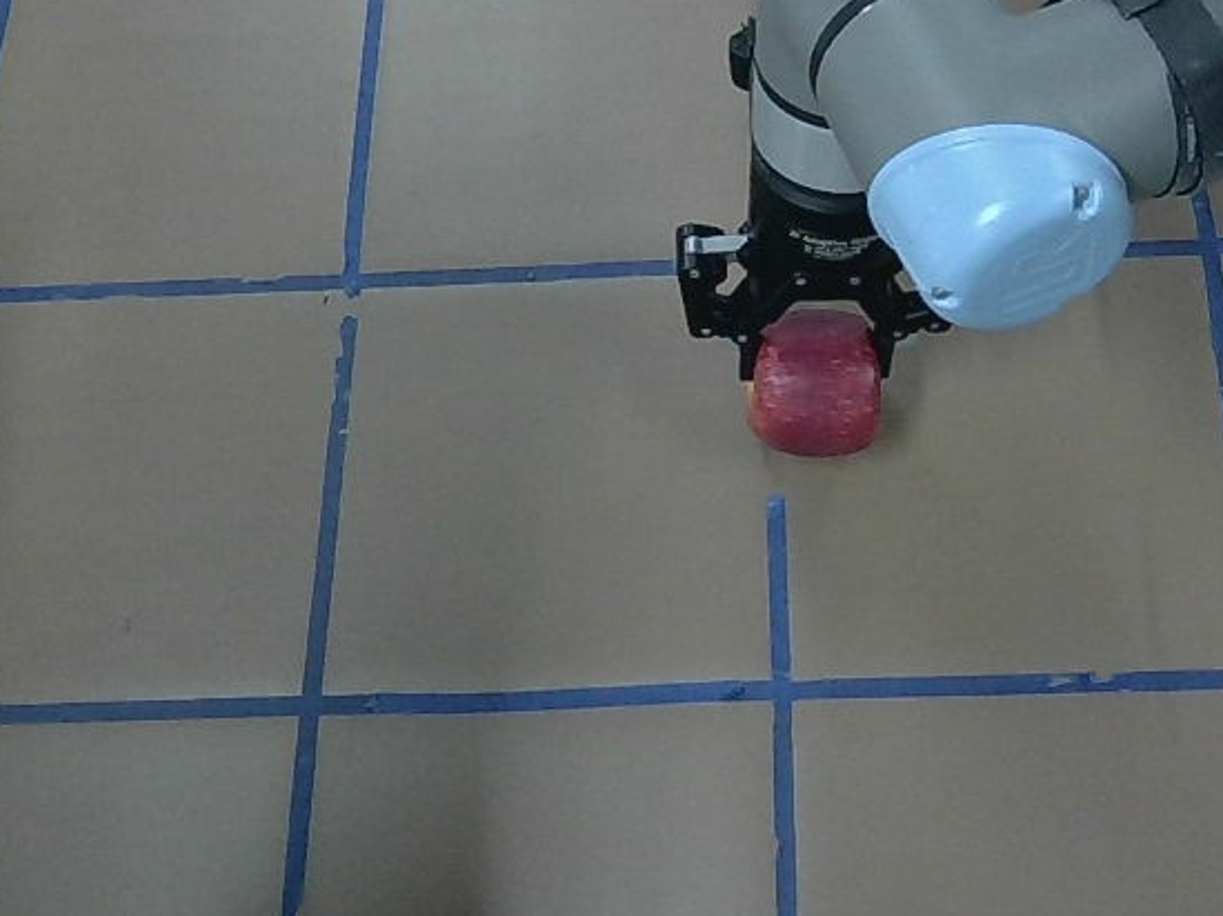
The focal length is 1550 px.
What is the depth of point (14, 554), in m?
0.835
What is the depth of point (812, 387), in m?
0.779
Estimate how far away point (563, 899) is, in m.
0.749
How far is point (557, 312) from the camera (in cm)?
87.5
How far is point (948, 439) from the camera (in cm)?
83.4
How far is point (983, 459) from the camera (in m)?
0.831
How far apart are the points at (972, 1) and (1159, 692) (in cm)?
40.7
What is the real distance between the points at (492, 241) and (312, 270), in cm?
10.5
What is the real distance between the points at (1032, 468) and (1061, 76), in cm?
36.6
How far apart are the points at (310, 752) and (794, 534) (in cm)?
26.9
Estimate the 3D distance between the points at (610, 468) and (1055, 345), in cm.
25.3
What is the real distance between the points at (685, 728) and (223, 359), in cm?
33.5
